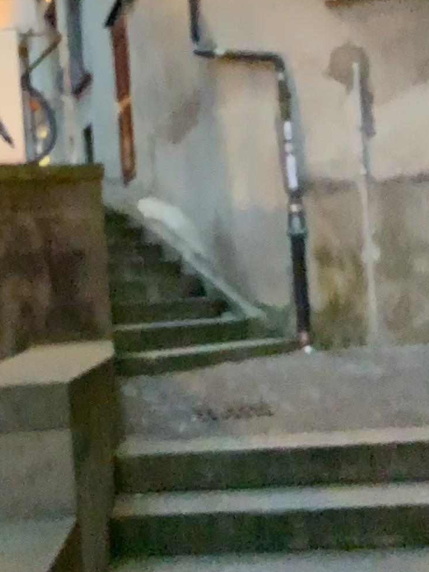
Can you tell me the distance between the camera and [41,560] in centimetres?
194

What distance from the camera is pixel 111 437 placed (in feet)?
11.4

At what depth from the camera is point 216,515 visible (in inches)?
129

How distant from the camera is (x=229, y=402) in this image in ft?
15.3

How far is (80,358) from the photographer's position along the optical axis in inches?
129

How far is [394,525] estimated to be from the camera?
322cm

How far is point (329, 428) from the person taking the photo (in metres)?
3.85
